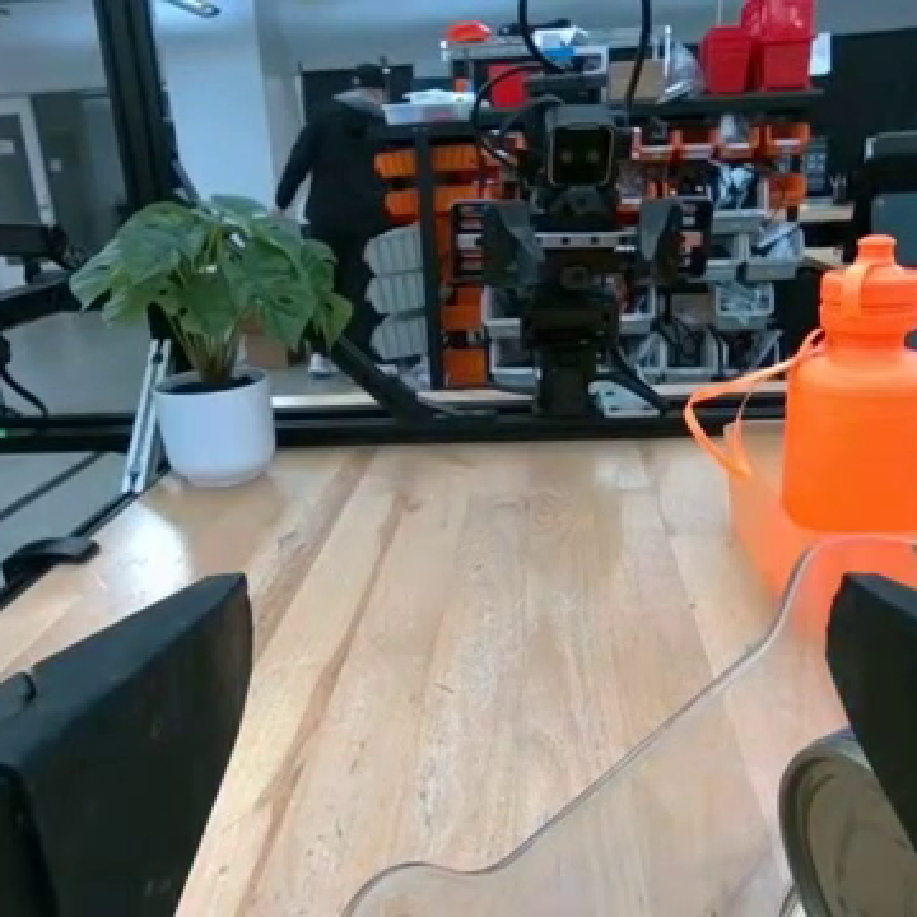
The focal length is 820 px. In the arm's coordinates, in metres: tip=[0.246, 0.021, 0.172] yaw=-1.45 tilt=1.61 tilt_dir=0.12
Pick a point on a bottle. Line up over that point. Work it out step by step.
Bottle: at (869, 385)
Going straight down, the gripper lands: below the image
Error right in the image ≈ 0.188 m
Error up in the image ≈ 0.299 m
Image right, in the arm's axes = (cos(yaw), sin(yaw)) = (cos(-1.45), sin(-1.45)) = (0.121, -0.993)
Image up, in the arm's axes = (-sin(yaw), cos(yaw)) = (0.993, 0.121)
Move = error right × image right + error up × image up = 0.188 × (0.121, -0.993) + 0.299 × (0.993, 0.121) = (0.320, -0.151) m
Goal = tip + move = (0.246, 0.021) + (0.320, -0.151) = (0.566, -0.130) m
Distance to move = √(0.320² + (-0.151)²) = 0.354 m
Lined up before the move (within 0.02 m)? 0.354 ≥ 0.02, so no
